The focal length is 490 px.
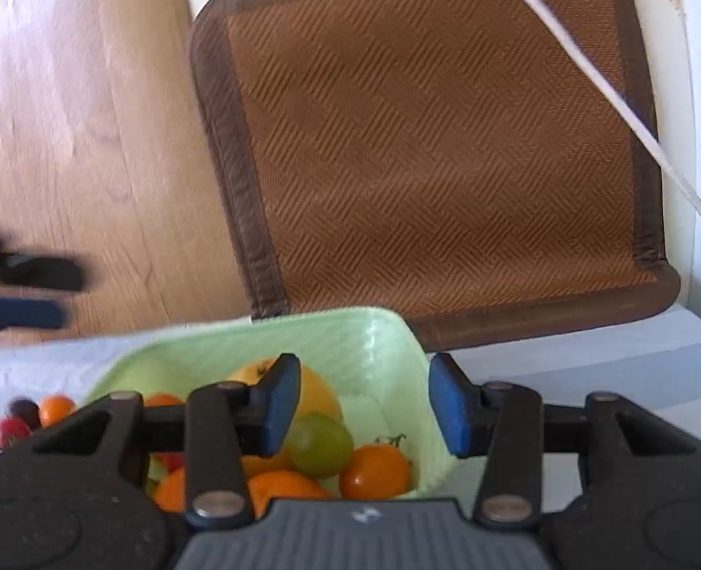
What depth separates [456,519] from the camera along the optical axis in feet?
0.180

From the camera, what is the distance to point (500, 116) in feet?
1.168

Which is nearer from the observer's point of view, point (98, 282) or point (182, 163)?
point (182, 163)

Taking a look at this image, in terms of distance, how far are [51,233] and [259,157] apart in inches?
10.02

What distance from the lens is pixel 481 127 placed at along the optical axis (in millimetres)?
360

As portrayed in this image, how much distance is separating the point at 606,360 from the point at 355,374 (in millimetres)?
162

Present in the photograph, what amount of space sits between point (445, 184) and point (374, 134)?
0.070 m

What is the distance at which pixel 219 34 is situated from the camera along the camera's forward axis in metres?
0.336

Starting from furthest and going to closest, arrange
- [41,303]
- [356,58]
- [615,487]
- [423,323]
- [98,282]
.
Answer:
[98,282] → [423,323] → [356,58] → [41,303] → [615,487]

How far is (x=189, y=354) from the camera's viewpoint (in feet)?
0.951

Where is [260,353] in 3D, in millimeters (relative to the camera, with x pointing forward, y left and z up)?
(293, 55, -42)

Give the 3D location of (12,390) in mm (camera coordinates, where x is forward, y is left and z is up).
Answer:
(359, 309, -102)

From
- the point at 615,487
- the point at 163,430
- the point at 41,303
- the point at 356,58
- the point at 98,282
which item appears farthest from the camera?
the point at 98,282

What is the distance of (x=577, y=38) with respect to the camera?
327 millimetres

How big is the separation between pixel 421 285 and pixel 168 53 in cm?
30.0

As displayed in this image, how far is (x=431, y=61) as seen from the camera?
0.342 metres

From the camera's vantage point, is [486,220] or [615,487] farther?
[486,220]

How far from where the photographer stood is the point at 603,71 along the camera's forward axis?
1.103ft

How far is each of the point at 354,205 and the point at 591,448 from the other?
1.094 ft

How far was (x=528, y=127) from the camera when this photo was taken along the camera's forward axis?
358 millimetres

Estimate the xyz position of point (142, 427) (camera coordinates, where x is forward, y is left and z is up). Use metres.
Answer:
(0.080, 0.038, -0.026)

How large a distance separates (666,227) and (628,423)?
40.1cm

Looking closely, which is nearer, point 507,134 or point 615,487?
point 615,487
